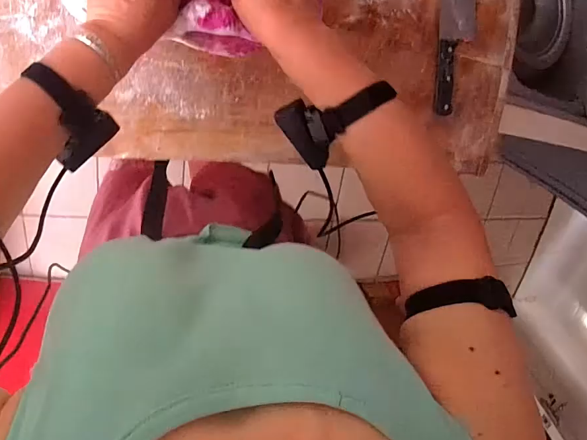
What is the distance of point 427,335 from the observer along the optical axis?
0.949 ft

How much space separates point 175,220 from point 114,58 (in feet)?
0.678

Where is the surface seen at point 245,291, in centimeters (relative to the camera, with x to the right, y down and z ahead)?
(-3.1, 4.8, 26.9)

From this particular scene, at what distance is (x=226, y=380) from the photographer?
202 millimetres

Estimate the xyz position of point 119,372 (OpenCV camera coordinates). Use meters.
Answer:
(-0.089, 0.084, 0.194)

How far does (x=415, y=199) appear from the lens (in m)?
0.352

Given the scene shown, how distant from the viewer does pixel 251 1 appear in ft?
1.164

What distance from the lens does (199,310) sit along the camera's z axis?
0.791 ft

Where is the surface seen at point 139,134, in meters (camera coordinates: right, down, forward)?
(-0.189, -0.107, 0.472)

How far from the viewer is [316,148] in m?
0.406

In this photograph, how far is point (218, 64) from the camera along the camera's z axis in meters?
0.461

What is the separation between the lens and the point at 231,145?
51.9cm

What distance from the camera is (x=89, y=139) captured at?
0.350 metres
